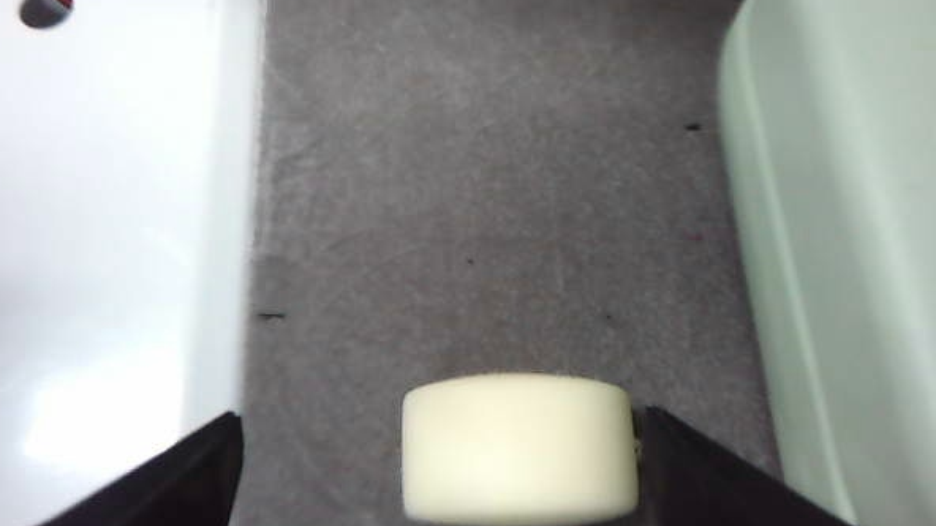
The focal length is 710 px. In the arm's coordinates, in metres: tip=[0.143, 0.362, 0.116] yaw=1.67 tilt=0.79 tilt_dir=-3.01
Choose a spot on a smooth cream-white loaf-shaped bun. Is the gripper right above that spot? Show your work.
Smooth cream-white loaf-shaped bun: at (517, 449)
Where the gripper would land: (451, 477)
Error right in the image ≈ 0.017 m
Error up in the image ≈ 0.006 m
Image right, in the arm's axes = (cos(yaw), sin(yaw)) = (cos(1.67), sin(1.67)) = (-0.099, 0.995)
Image up, in the arm's axes = (-sin(yaw), cos(yaw)) = (-0.995, -0.099)
Move = error right · image right + error up · image up = 0.017 · (-0.099, 0.995) + 0.006 · (-0.995, -0.099) = (-0.008, 0.016) m
Target = tip + move = (0.143, 0.362) + (-0.008, 0.016) = (0.135, 0.378) m
Length of the move = √((-0.008)² + 0.016²) = 0.018 m
Lined up (within 0.02 m)? 0.018 < 0.02, so yes
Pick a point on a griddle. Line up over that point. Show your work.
Griddle: at (849, 202)
Where the gripper would land: (451, 477)
Error right in the image ≈ 0.082 m
Error up in the image ≈ 0.049 m
Image right, in the arm's axes = (cos(yaw), sin(yaw)) = (cos(1.67), sin(1.67)) = (-0.099, 0.995)
Image up, in the arm's axes = (-sin(yaw), cos(yaw)) = (-0.995, -0.099)
Move = error right · image right + error up · image up = 0.082 · (-0.099, 0.995) + 0.049 · (-0.995, -0.099) = (-0.057, 0.077) m
Target = tip + move = (0.143, 0.362) + (-0.057, 0.077) = (0.086, 0.439) m
Length of the move = √((-0.057)² + 0.077²) = 0.096 m
Lined up already (within 0.02 m)? 0.096 ≥ 0.02, so no
